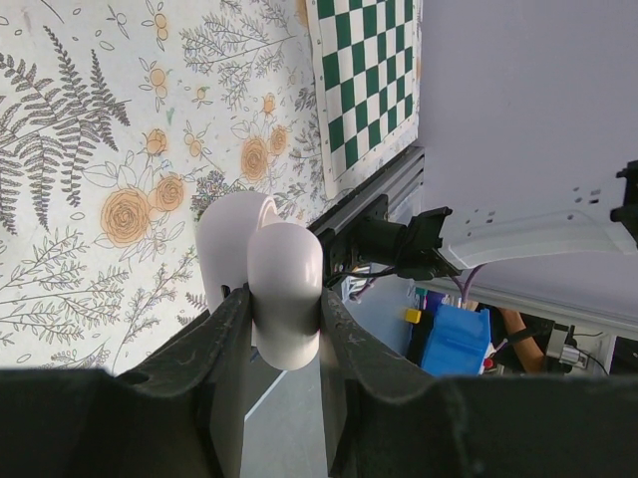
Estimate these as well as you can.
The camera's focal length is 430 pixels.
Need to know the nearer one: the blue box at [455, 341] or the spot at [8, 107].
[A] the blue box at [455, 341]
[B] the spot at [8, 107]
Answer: [B]
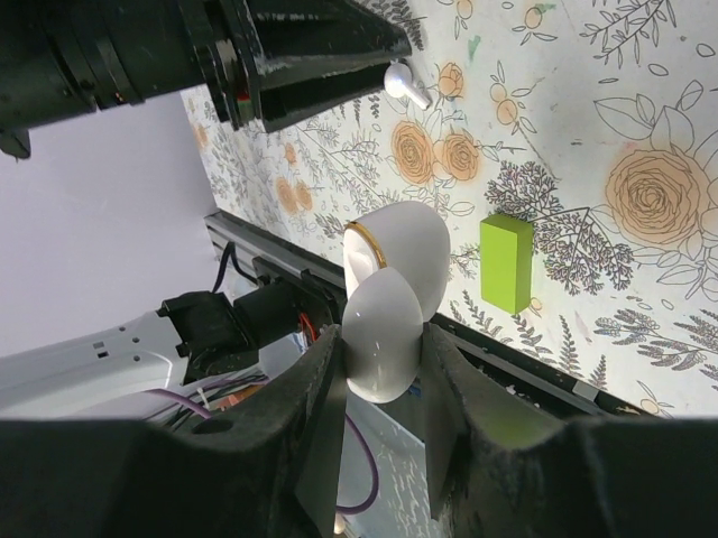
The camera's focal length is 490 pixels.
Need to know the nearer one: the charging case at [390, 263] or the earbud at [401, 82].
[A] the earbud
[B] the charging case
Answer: [B]
